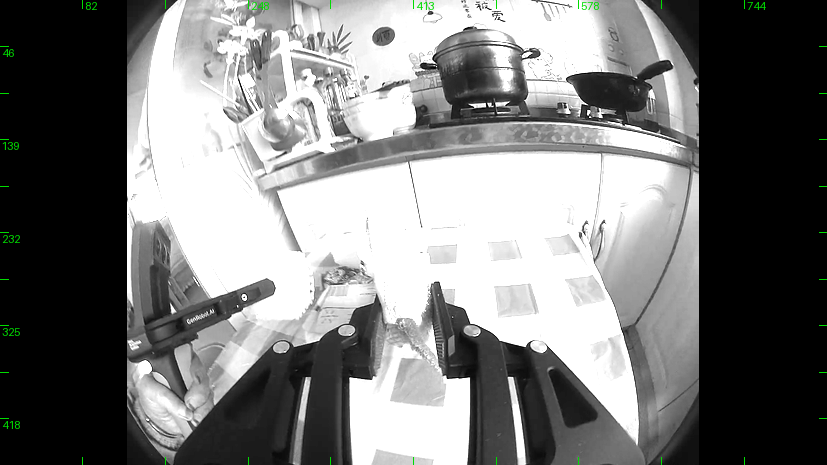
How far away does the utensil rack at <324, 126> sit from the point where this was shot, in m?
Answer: approx. 0.406 metres
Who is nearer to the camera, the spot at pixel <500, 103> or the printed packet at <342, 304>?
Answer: the printed packet at <342, 304>
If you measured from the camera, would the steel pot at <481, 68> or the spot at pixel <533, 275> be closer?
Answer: the spot at pixel <533, 275>
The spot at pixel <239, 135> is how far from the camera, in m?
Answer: approx. 0.454 metres
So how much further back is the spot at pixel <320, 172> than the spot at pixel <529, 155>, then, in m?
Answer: approx. 0.106 metres
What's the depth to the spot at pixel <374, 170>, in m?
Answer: approx. 0.441 metres
